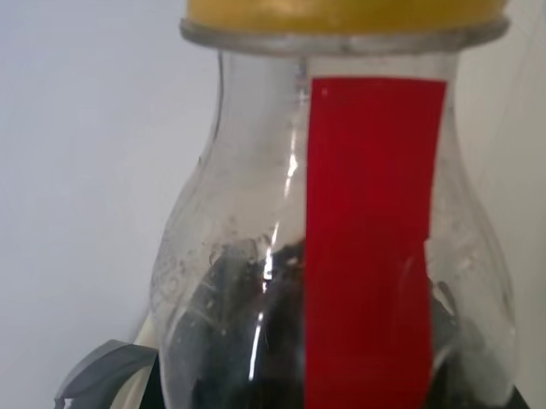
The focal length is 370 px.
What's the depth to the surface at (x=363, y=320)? 6.8 cm
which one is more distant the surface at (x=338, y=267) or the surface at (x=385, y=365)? the surface at (x=338, y=267)
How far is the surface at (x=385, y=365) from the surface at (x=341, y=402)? 1.0 cm
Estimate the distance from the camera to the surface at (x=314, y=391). 6.1 cm
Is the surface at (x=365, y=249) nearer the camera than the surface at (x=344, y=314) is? no
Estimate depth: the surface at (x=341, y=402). 6.0 cm
